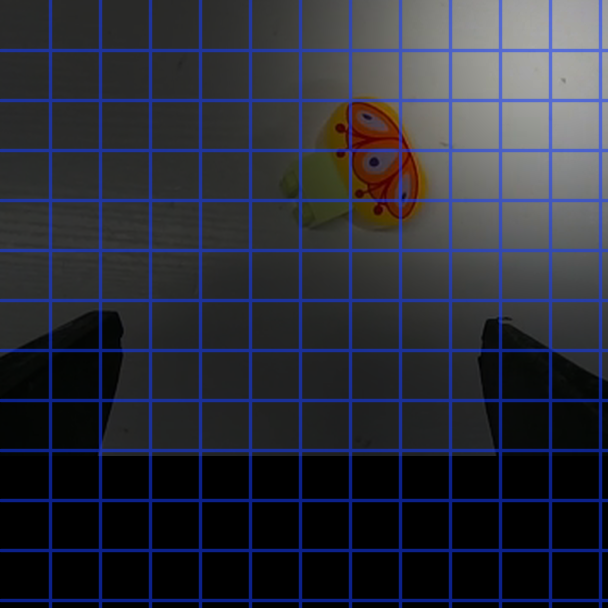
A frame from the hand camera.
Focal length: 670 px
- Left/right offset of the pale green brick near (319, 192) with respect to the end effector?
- right 0.3cm
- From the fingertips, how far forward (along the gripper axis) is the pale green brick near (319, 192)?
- about 14.0cm
